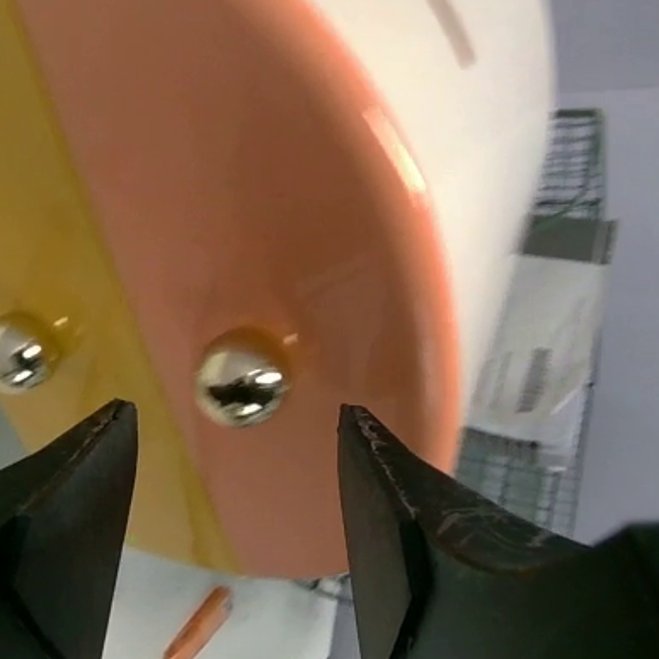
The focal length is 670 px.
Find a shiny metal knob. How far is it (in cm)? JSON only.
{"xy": [240, 380], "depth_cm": 15.3}
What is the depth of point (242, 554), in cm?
22.9
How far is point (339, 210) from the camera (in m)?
0.13
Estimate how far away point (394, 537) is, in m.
0.08
